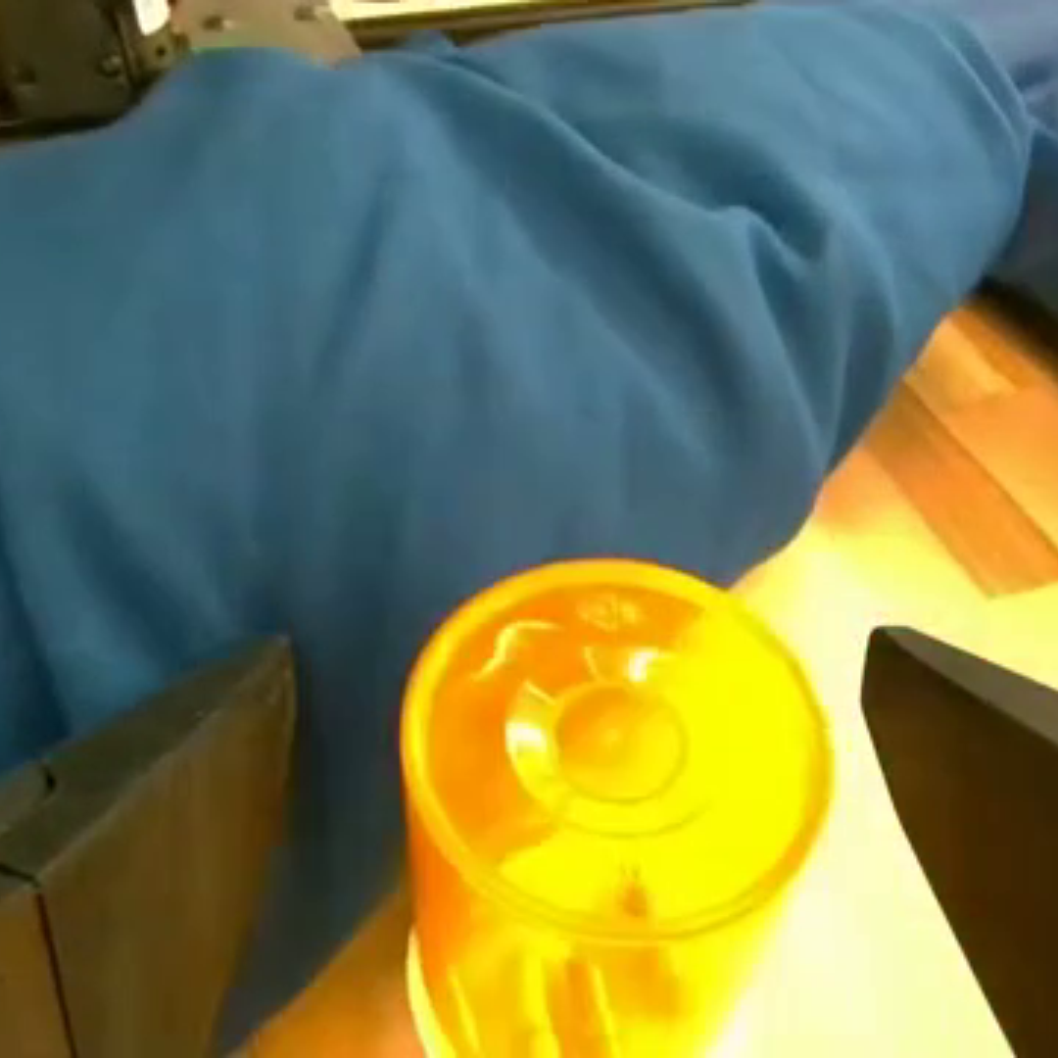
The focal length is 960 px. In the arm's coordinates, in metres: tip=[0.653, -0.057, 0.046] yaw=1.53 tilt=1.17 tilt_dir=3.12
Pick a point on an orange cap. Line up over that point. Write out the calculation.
Orange cap: at (612, 736)
Where the gripper would land: (606, 692)
Error right in the picture ≈ 0.000 m
Error up in the picture ≈ -0.013 m
Picture right, in the arm's axes = (cos(yaw), sin(yaw)) = (cos(1.53), sin(1.53)) = (0.041, 0.999)
Picture up, in the arm's axes = (-sin(yaw), cos(yaw)) = (-0.999, 0.041)
Move = error right × picture right + error up × picture up = 0.000 × (0.041, 0.999) + (-0.013) × (-0.999, 0.041) = (0.013, -0.001) m
Target = tip + move = (0.653, -0.057) + (0.013, -0.001) = (0.666, -0.058) m
Distance to move = √(0.013² + (-0.001)²) = 0.013 m
Lined up already (within 0.02 m)? 0.013 < 0.02, so yes
